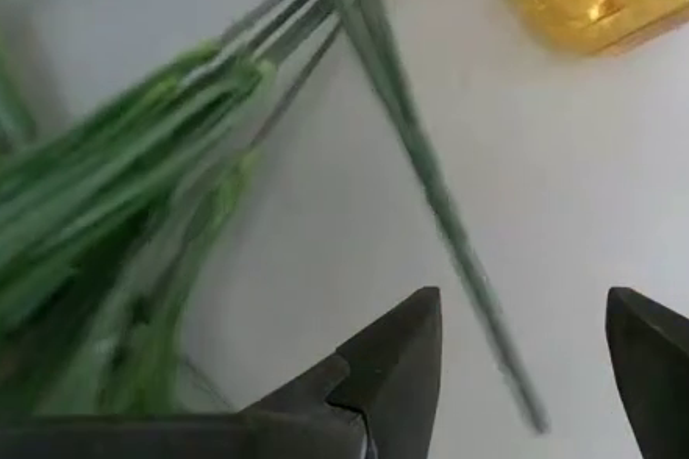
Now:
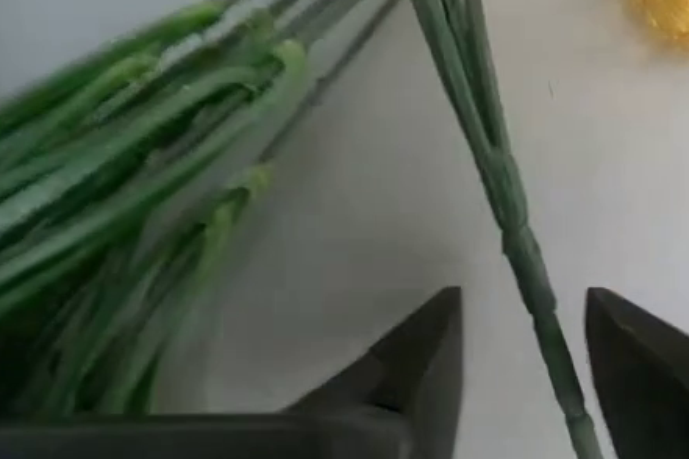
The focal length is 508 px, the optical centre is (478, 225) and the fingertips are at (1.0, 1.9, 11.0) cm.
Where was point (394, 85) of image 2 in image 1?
[340, 94]
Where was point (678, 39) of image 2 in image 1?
[565, 39]
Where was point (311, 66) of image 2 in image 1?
[280, 78]
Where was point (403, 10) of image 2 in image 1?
[342, 38]
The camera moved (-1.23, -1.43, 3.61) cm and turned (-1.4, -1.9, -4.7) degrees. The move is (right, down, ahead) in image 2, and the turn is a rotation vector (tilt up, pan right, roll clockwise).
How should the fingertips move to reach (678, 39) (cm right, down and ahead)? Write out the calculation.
Same point in image 1: (565, 39)
Lens distortion: small
Corrected for the turn = (565, 39) rotated by (1.4, 1.9, 4.7) degrees = (599, 32)
Disparity in x = 599 − 678 = -79 px
Pixels from centre = 599 − 478 = 121 px
Depth = (focal length × move right − pixels from centre × move ahead) ÷ disparity = (508 × (-1.23) − 121 × 3.61) ÷ (-79) = (-624.84 − 436.81) ÷ (-79) = -1061.65 ÷ (-79) = 13.4 cm
Right of the camera = (x − centre x) × depth ÷ focal length = (678 − 478) × 13.4 ÷ 508 = 5.3 cm
Down from the camera = (y − centre y) × depth ÷ focal length = (39 − 225) × 13.4 ÷ 508 = -4.9 cm
From the fingertips = (right, down, depth) − fingertips = (5.3, -4.9, 13.4) − (1.0, 1.9, 11.0) = (4.3, -6.8, 2.4) cm
Between the fingers? no
